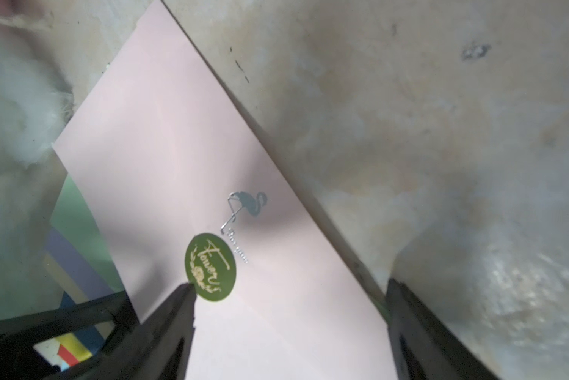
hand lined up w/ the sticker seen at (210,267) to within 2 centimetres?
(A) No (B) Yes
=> A
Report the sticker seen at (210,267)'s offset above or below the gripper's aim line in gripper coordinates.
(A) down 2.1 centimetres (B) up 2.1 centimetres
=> A
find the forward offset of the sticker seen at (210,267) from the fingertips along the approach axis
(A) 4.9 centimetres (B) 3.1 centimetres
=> B
